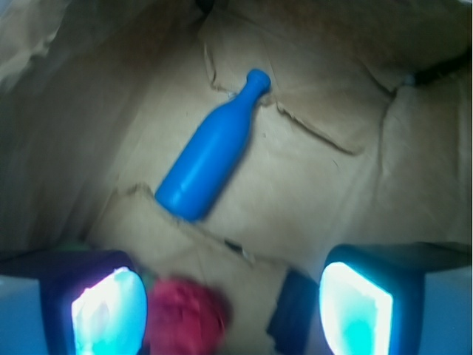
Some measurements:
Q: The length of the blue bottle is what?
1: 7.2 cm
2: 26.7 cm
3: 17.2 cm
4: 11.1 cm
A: 4
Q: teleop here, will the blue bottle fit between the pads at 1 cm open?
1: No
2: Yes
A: 1
